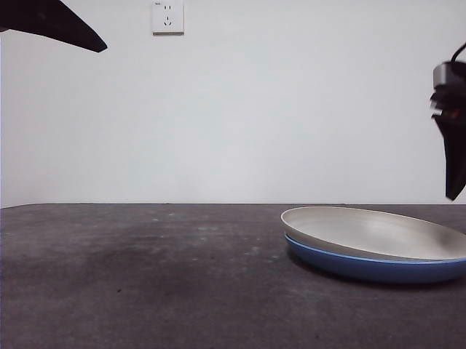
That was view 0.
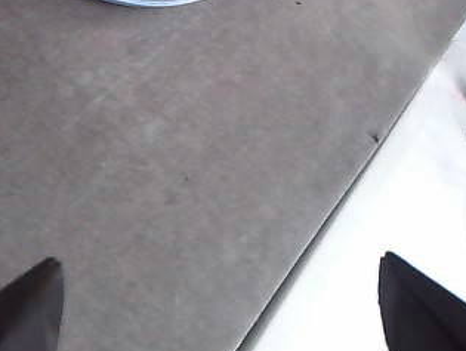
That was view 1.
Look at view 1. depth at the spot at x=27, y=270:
31 cm.
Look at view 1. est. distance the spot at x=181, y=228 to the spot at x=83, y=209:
5 cm.
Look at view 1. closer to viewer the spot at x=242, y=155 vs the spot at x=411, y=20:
The spot at x=242, y=155.
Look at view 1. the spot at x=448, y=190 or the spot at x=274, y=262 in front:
The spot at x=274, y=262.
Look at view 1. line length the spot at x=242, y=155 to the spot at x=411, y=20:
21 cm.
